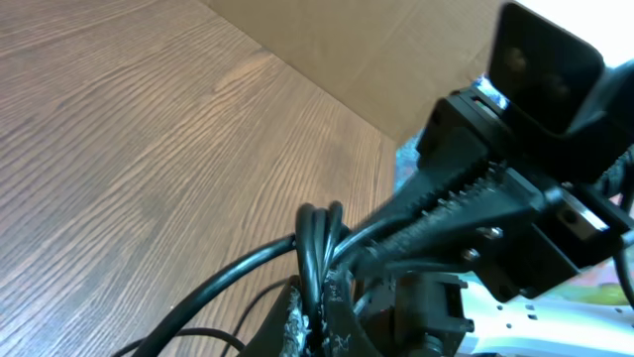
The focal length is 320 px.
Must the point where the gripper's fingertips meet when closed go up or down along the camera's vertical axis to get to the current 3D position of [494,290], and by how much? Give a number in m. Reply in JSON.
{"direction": "down", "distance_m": 0.024}

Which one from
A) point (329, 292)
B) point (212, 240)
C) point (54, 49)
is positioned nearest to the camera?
point (329, 292)

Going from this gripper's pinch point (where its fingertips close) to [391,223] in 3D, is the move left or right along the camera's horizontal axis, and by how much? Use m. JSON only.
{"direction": "right", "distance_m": 0.032}

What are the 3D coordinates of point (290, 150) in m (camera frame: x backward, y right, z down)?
(-0.609, -0.052, -0.054)

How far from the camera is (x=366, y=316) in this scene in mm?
442

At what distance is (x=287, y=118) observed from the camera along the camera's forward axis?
662 millimetres

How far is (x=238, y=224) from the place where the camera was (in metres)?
0.454

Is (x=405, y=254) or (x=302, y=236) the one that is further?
(x=405, y=254)

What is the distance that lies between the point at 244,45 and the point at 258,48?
38 millimetres

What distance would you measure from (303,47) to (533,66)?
0.702 meters

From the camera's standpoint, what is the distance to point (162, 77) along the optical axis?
1.769ft

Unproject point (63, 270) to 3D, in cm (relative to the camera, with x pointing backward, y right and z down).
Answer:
(-31.5, -25.2, 9.0)

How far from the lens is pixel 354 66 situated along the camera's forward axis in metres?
0.754

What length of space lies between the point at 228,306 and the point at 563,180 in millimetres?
357

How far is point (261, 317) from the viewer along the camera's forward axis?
395mm

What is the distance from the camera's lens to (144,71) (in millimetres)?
523

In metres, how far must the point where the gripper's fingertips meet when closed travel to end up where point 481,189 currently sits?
0.087

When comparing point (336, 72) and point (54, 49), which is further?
point (336, 72)

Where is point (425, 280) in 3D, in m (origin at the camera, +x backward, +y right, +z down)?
(-0.358, 0.120, 0.113)

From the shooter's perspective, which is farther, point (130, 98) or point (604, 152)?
point (130, 98)

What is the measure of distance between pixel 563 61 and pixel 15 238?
1.433 ft

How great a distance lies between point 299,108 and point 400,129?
0.279 metres

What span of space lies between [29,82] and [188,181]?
231 mm

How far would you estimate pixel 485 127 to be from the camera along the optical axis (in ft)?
0.504

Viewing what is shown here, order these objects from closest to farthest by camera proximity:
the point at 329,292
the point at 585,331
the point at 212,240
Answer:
the point at 329,292, the point at 585,331, the point at 212,240

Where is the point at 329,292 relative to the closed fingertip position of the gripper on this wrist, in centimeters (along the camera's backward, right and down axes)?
(1.4, 0.4, -0.5)

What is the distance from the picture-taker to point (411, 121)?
0.805 m
